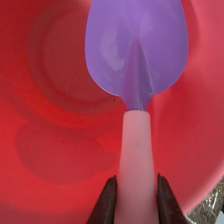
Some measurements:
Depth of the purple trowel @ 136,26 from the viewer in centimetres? Approximately 11.3 cm.
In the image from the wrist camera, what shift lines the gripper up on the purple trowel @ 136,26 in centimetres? 0.1 cm to the right / 8.0 cm up.
